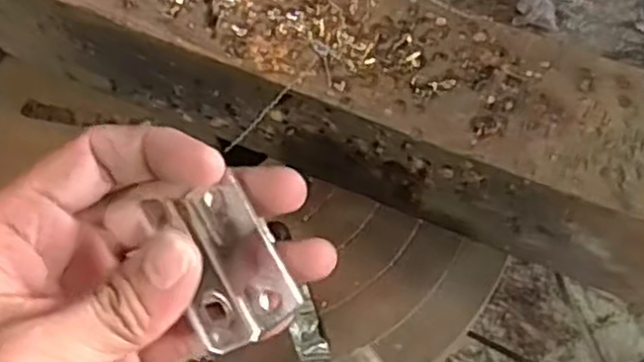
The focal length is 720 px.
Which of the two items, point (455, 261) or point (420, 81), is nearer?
point (420, 81)

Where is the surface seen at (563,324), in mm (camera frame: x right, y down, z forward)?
(306, 181, 915)

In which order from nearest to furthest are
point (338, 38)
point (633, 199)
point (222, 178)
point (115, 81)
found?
point (222, 178) → point (633, 199) → point (338, 38) → point (115, 81)

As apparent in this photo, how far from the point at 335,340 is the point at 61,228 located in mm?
156

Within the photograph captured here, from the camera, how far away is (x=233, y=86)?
356 millimetres

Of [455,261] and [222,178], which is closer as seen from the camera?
[222,178]

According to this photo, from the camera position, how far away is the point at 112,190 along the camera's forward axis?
0.903ft

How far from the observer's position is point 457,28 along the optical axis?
0.35m

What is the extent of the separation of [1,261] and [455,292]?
222mm

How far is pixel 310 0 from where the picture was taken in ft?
1.18

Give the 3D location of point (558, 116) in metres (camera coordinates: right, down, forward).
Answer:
(0.111, -0.030, 0.332)

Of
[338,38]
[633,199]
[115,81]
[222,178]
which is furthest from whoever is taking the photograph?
[115,81]

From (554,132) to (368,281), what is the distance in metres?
0.12

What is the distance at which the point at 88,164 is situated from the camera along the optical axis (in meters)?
0.26

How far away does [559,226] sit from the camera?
337 millimetres

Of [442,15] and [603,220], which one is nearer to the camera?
[603,220]

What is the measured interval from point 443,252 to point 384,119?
0.10m

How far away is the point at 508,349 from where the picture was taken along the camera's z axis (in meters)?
0.90

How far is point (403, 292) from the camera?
0.38m

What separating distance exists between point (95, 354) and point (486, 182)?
0.19 m

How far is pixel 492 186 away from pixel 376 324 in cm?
9.2

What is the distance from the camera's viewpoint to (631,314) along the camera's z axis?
36.39 inches

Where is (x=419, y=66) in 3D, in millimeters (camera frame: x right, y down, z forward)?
(48, -55, 344)
